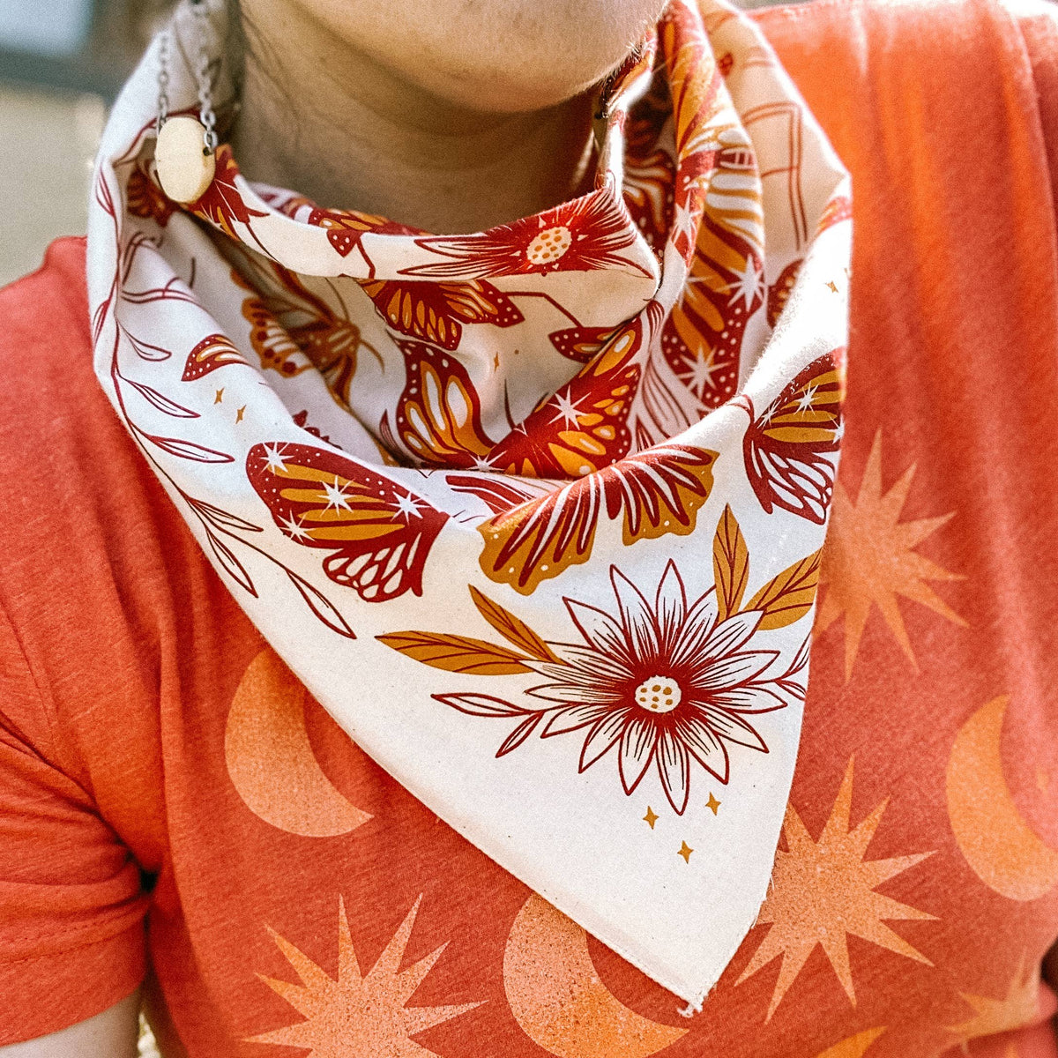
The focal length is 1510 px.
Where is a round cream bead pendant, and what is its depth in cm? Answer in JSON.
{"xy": [183, 160], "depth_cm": 35.4}
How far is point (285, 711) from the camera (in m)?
0.34
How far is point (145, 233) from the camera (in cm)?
36.6
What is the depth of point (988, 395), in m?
0.37
